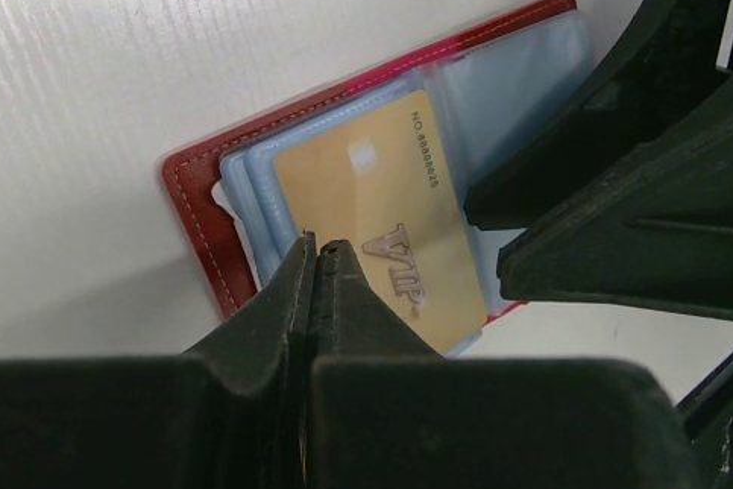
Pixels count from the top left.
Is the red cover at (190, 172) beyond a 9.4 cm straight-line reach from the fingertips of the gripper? no
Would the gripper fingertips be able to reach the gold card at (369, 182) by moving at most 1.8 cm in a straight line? no
